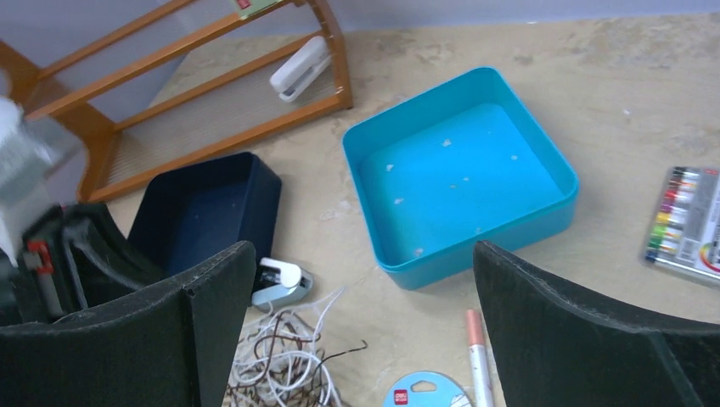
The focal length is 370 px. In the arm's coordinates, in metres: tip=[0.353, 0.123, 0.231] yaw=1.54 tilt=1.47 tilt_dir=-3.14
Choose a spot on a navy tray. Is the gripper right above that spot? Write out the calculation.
Navy tray: at (208, 207)
Where the gripper would land: (459, 352)
Gap right in the picture: about -0.325 m
Gap up in the picture: about 0.220 m
Picture right, in the arm's axes = (cos(yaw), sin(yaw)) = (cos(1.54), sin(1.54)) = (0.031, 1.000)
Picture up, in the arm's axes = (-sin(yaw), cos(yaw)) = (-1.000, 0.031)
Move = gap right * picture right + gap up * picture up = -0.325 * (0.031, 1.000) + 0.220 * (-1.000, 0.031) = (-0.230, -0.318) m
Goal = tip + move = (0.353, 0.123) + (-0.230, -0.318) = (0.123, -0.195) m
Length of the move = sqrt((-0.230)^2 + (-0.318)^2) = 0.392 m
Lined up (within 0.02 m)? 0.392 >= 0.02, so no
